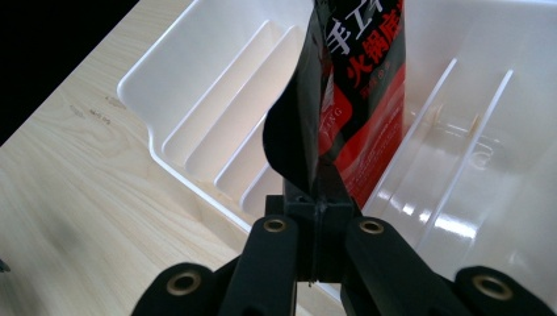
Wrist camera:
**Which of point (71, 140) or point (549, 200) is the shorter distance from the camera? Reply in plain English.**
Point (549, 200) is nearer.

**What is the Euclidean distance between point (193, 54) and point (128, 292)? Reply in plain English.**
Roughly 7.5 inches in a straight line.

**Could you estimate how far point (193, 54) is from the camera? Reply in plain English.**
It's 8.3 inches away.

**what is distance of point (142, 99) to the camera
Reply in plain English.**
The camera is 7.7 inches from point (142, 99).

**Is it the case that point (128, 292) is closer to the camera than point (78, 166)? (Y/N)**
Y

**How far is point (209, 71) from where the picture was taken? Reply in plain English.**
Maybe 8.9 inches.

